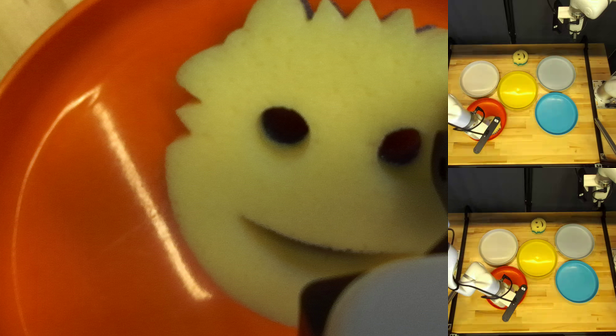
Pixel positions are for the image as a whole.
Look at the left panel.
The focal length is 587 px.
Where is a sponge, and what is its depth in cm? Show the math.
Location: (257, 185)
Opposite edges: (279, 321), (341, 11)
Size in pixels = sqrt((341 - 279)^2 + (321 - 11)^2) = 316 px
Physical size ≈ 9.9 cm
Depth = focal length * physical size / size in pixels = 587 * 9.9 / 316 = 18.4 cm
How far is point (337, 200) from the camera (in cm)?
17.5
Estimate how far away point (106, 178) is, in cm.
21.8
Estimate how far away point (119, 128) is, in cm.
21.3
